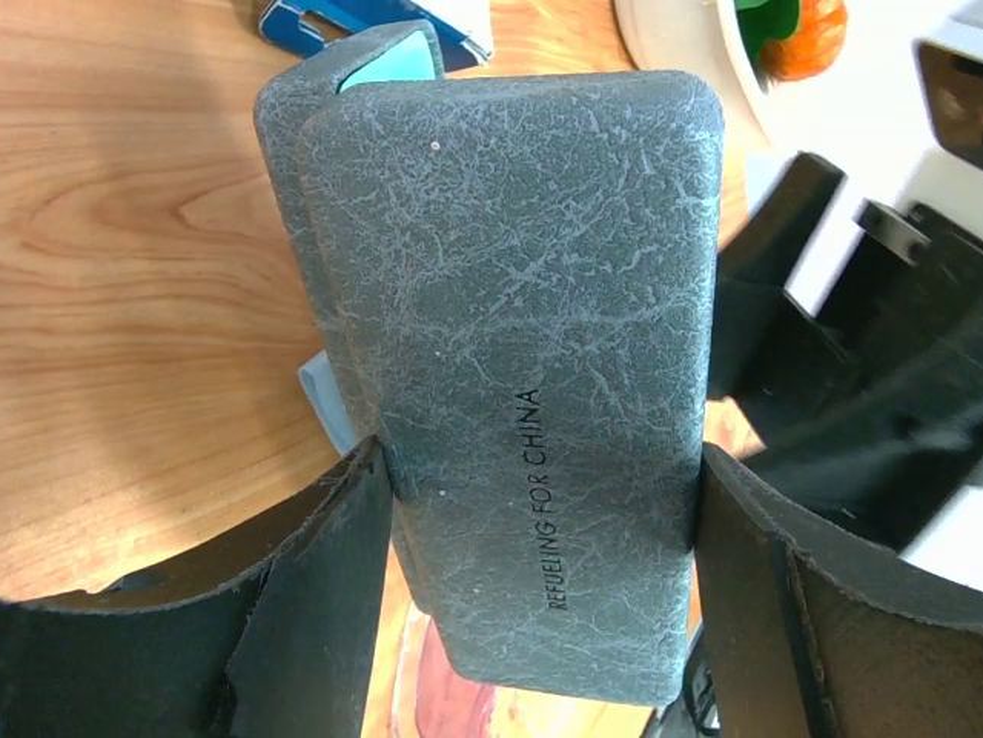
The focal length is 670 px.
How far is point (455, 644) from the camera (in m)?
0.16
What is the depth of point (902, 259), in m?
0.22
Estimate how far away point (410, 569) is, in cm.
15.6
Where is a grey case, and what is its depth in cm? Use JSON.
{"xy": [513, 196], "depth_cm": 9.6}
